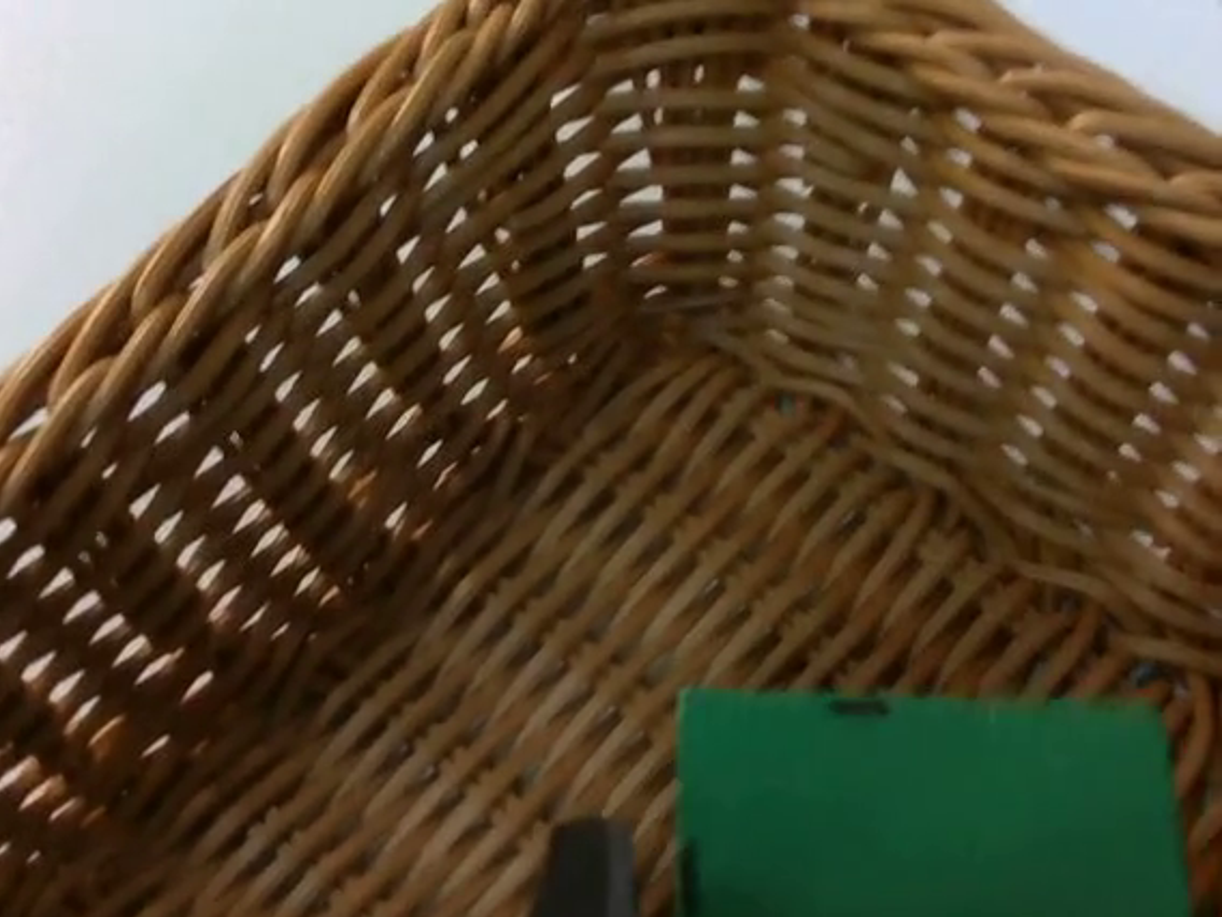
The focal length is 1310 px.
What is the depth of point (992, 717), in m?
0.136
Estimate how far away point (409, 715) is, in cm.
19.5
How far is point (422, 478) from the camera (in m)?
0.202
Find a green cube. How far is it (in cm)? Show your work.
Location: (919, 859)
Opposite edges: (683, 862), (1186, 862)
Span in the image = 1186 - 683 = 503 px
Real span ≈ 4.8 cm
Distance = focal length · real span / span in the image = 1310 · 4.8 / 503 = 12.5 cm
